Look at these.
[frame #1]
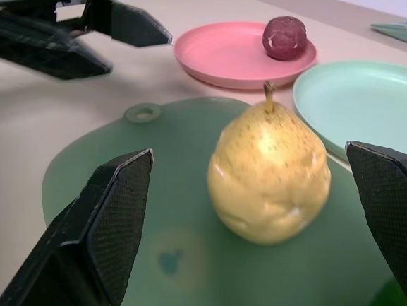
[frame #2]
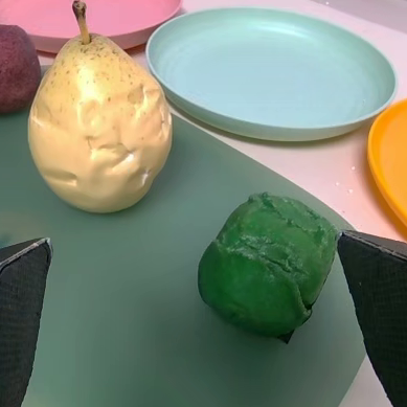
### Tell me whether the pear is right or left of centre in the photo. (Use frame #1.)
right

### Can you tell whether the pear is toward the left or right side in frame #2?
left

